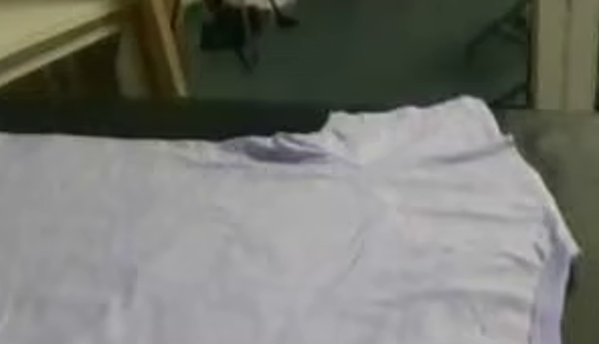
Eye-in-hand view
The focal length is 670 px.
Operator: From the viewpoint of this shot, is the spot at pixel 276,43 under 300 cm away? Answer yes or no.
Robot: no
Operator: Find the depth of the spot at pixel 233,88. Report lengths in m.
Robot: 3.345 m
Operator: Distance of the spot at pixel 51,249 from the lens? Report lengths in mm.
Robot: 493 mm
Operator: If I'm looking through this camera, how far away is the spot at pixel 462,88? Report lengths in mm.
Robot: 2991 mm
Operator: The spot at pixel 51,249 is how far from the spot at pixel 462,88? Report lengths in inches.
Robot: 106.1 in
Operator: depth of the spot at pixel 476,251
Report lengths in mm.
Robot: 416 mm
